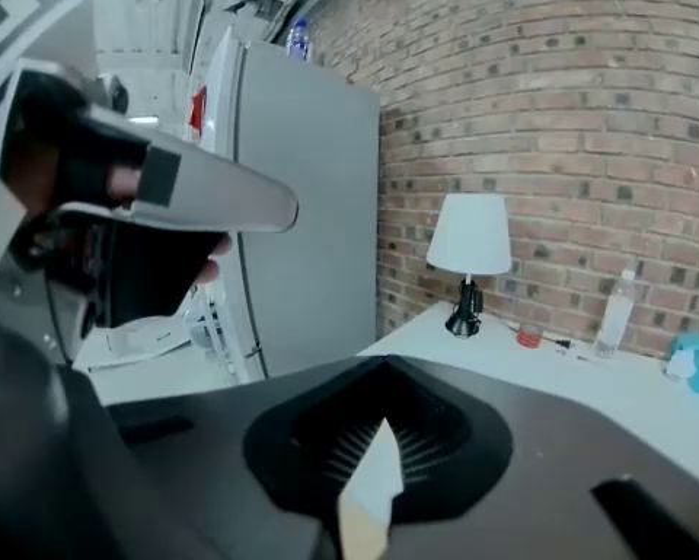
Question: camera to the lamp at (468,236) distance pls
[mm] Number only.
Answer: 423

Question: closer to camera: the spot at (206,145) or the spot at (372,188)?
Answer: spot at (206,145)

Question: Measure the spot at (372,188) to the lamp at (468,236), straight line. [mm] Number only.
Answer: 445

Question: What is the distance between the camera and the spot at (335,105)? [mm] Number only.
Answer: 558

Question: How long would a straight line from the spot at (453,102) to the spot at (335,105) be? [mm] Number only.
Answer: 378

Question: Can you tell how far the spot at (307,209) is from the camera? [mm] Number only.
Answer: 619

